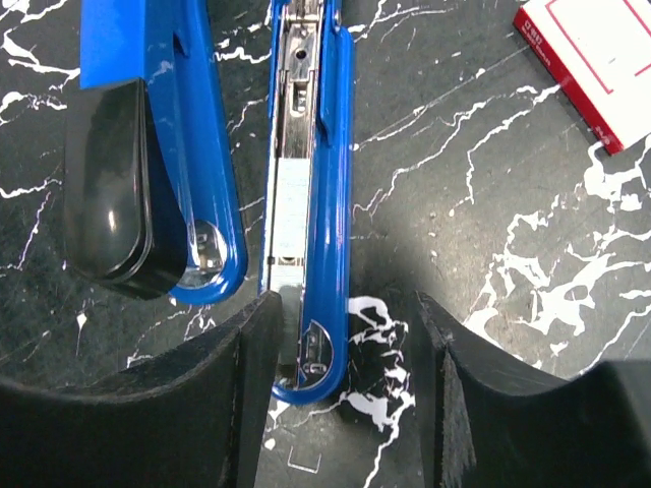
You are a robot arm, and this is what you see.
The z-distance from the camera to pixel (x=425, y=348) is 0.097 metres.
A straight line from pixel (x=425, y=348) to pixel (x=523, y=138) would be 0.114 metres long.
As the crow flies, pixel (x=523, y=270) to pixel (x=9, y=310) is 0.222 metres.
